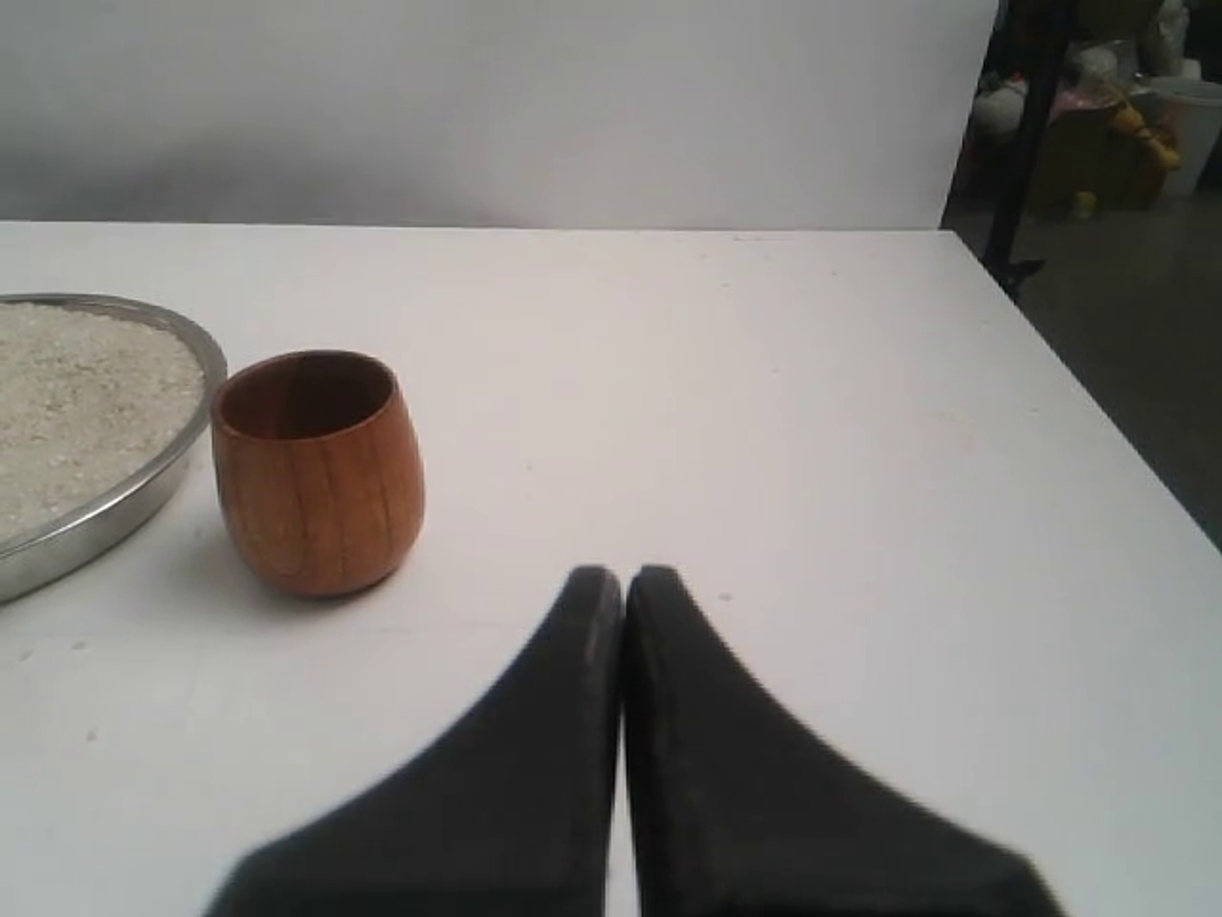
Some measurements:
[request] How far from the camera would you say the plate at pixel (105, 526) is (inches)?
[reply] 14.3
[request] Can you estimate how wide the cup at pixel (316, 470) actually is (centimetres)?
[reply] 7.1
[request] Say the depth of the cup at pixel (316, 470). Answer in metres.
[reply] 0.325
